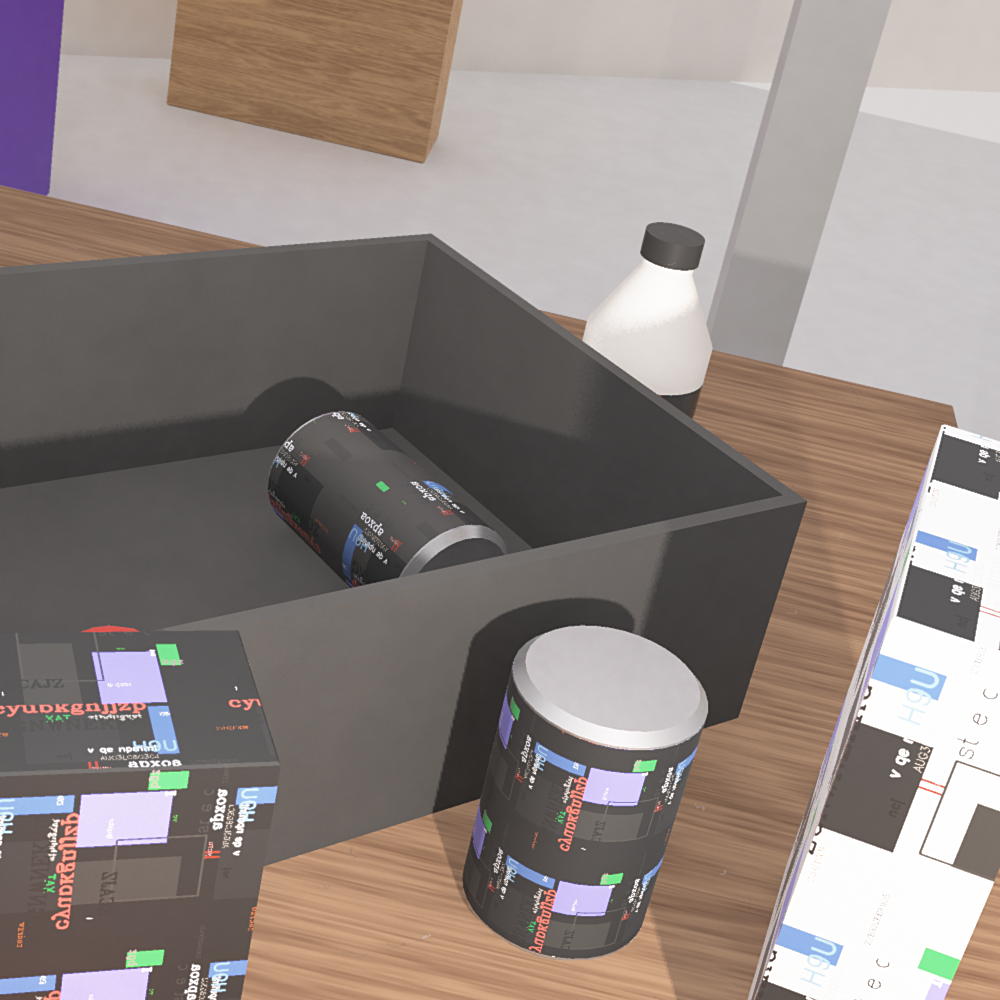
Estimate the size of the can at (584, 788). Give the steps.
Actual span ≈ 12.6 cm
Edges: (543, 956), (624, 631)
Span in pixels = √((624 - 543)² + (956 - 631)²) = 335 px
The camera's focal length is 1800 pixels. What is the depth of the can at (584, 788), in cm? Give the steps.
Depth = focal length · actual span / span in pixels = 1800 · 12.6 / 335 = 67.7 cm
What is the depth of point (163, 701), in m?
0.512
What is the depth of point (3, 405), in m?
0.875
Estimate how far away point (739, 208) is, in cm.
230.2
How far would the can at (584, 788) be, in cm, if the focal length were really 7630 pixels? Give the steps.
Depth = focal length · actual span / span in pixels = 7630 · 12.6 / 335 = 287.0 cm
